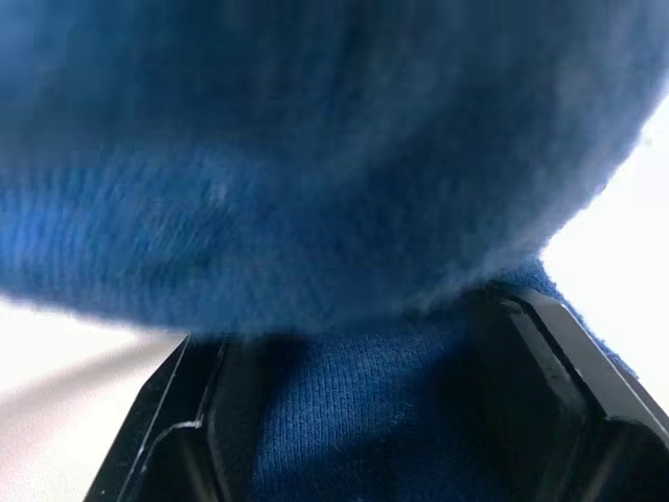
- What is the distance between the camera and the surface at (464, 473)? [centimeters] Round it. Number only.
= 8
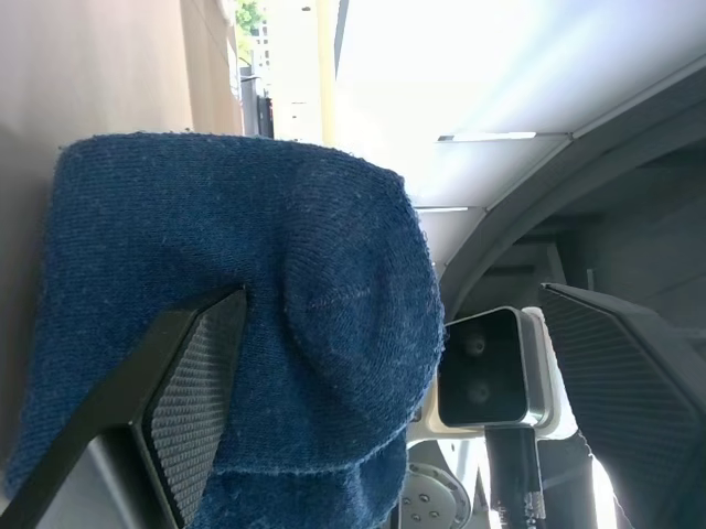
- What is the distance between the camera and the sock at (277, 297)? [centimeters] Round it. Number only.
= 10
